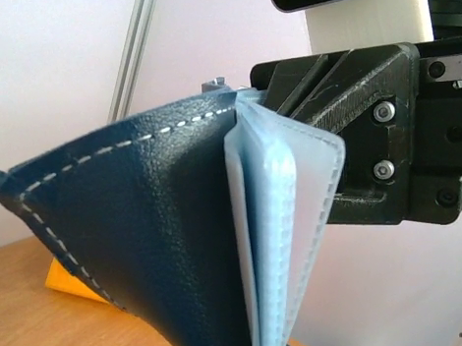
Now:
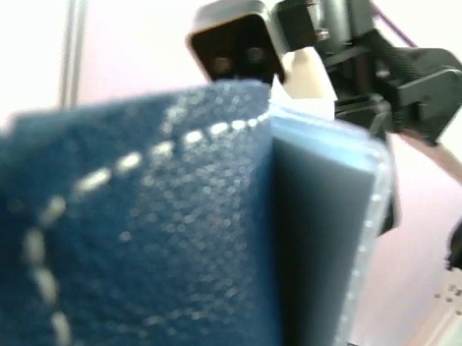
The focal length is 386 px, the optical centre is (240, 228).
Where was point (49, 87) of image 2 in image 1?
[111, 68]
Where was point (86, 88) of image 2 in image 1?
[145, 73]
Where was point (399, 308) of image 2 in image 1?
[427, 335]
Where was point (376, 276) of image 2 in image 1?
[408, 300]
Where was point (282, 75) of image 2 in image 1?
hidden
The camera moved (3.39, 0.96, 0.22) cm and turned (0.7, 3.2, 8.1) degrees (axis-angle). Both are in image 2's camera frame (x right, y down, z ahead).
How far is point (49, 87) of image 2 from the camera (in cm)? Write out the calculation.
Same point in image 1: (111, 68)
Lens distortion: small
Without the rotation = (111, 68) rotated by (-0.7, -3.2, -8.1) degrees = (66, 92)
Parallax in x = 66 - 49 = 17 px
Pixels from centre = 66 - 240 = -174 px
Depth = (focal length * move right - pixels from centre * move ahead) / parallax = (386 * 3.39 - (-174) * 0.22) / 17 = (1308.54 - (-38.28)) / 17 = 1346.82 / 17 = 79.2 cm
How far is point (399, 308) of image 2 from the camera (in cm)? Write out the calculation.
Same point in image 1: (427, 335)
Lens distortion: small
Without the rotation = (427, 335) rotated by (-0.7, -3.2, -8.1) degrees = (415, 312)
Parallax in x = 415 - 399 = 16 px
Pixels from centre = 415 - 240 = 175 px
Depth = (focal length * move right - pixels from centre * move ahead) / parallax = (386 * 3.39 - 175 * 0.22) / 16 = (1308.54 - 38.5) / 16 = 1270.04 / 16 = 79.4 cm
